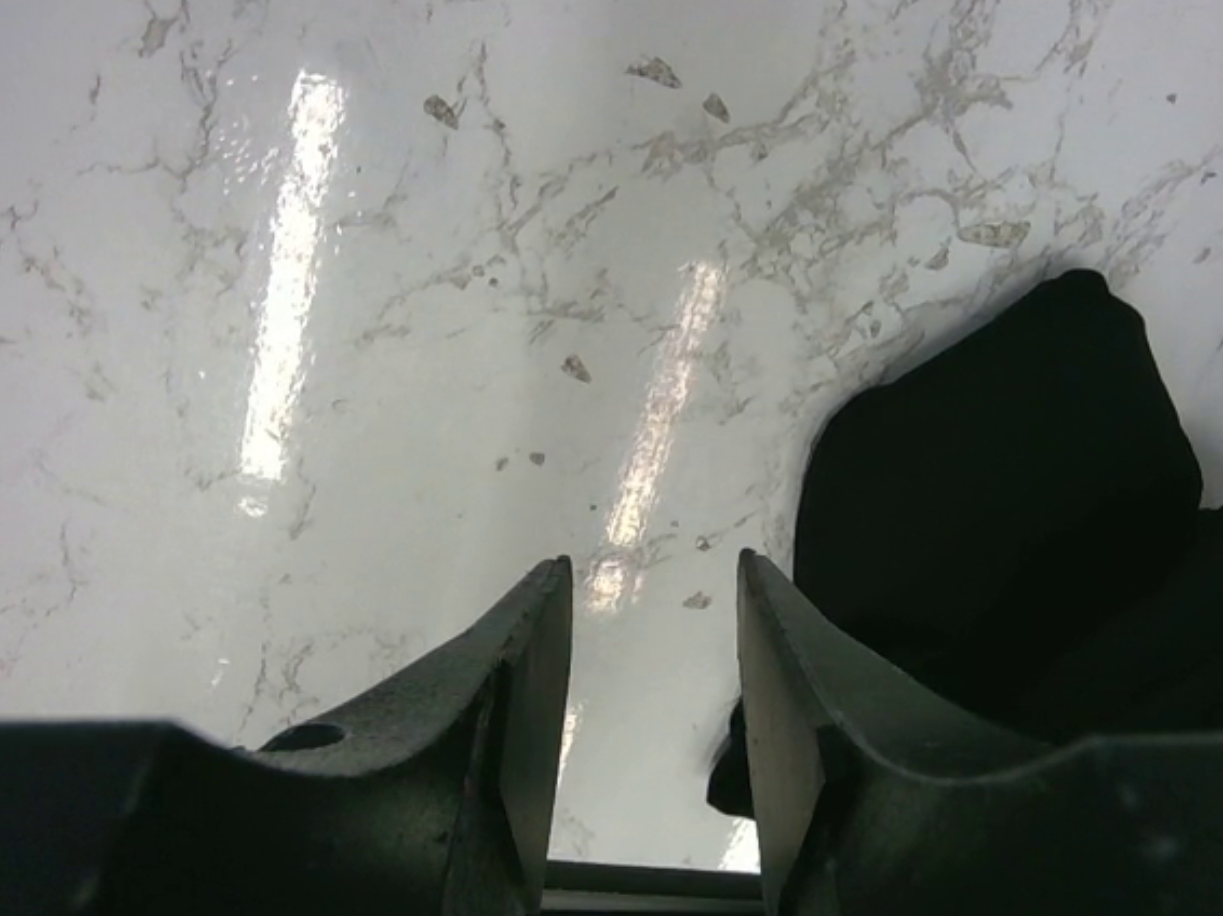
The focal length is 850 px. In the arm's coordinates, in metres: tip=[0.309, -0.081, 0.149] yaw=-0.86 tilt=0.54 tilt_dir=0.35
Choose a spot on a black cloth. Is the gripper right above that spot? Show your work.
Black cloth: at (1005, 532)
Going straight down, the gripper lands at: (567, 372)
Gap right in the image ≈ 0.148 m
Gap up in the image ≈ -0.059 m
Image right, in the arm's axes = (cos(yaw), sin(yaw)) = (cos(-0.86), sin(-0.86)) = (0.652, -0.758)
Image up, in the arm's axes = (-sin(yaw), cos(yaw)) = (0.758, 0.652)
Move = gap right * image right + gap up * image up = 0.148 * (0.652, -0.758) + (-0.059) * (0.758, 0.652) = (0.052, -0.151) m
Target = tip + move = (0.309, -0.081) + (0.052, -0.151) = (0.361, -0.232) m
Distance to move = sqrt(0.052^2 + (-0.151)^2) = 0.160 m
Lined up (within 0.02 m)? 0.160 >= 0.02, so no
